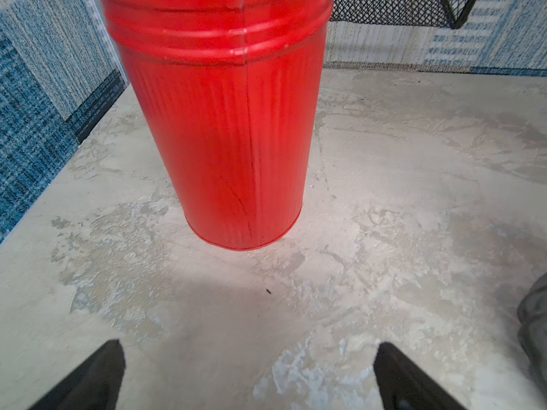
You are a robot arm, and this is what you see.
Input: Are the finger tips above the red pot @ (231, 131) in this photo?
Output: no
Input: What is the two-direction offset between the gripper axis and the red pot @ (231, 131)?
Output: 1.2 cm left, then 6.7 cm up
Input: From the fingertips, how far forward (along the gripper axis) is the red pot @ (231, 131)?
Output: about 5.6 cm
